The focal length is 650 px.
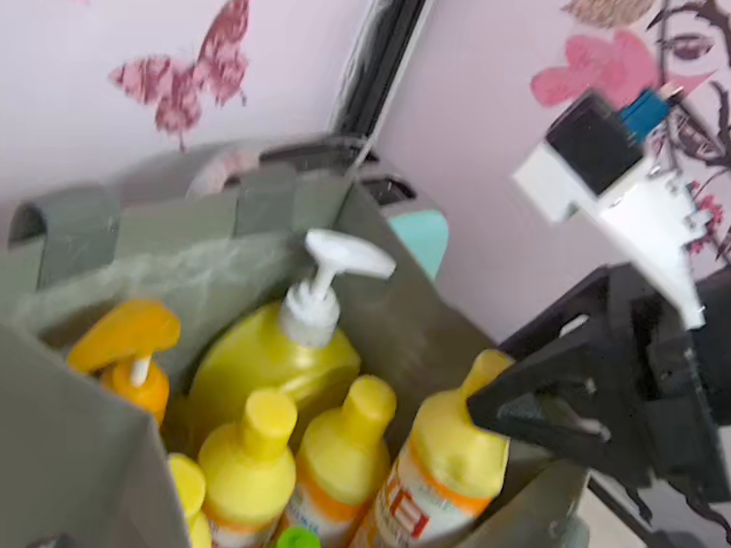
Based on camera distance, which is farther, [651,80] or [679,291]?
[651,80]

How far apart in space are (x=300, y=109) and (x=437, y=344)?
1.741 ft

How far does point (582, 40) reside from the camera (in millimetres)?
715

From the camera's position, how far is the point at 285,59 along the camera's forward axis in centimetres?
76.7

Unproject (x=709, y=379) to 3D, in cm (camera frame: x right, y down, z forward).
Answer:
(14.0, 3.9, 27.3)

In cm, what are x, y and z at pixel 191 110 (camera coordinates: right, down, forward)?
(-19.3, -17.1, 70.4)

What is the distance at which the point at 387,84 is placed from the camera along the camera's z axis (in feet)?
2.874

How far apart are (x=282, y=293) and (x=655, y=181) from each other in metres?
0.237

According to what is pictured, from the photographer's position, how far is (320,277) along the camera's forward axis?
39.5 cm

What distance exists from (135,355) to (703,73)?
1.985 feet

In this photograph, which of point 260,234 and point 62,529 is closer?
point 62,529

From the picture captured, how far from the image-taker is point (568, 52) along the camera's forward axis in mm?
728

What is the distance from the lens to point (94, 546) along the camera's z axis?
26.0 centimetres

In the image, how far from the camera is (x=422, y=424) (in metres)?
0.350

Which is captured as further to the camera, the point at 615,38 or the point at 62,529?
the point at 615,38

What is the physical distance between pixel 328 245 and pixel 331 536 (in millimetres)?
158

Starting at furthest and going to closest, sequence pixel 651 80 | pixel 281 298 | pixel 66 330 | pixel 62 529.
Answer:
pixel 651 80, pixel 281 298, pixel 66 330, pixel 62 529

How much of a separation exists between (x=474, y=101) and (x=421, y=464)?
56.9 cm

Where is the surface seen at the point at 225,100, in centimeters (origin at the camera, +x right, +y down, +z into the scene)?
(-16.1, -18.8, 73.1)

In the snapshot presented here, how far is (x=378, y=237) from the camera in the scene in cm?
39.6

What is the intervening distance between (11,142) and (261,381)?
34.5cm

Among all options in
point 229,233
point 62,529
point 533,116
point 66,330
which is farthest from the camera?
point 533,116

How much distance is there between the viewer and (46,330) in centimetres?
32.2
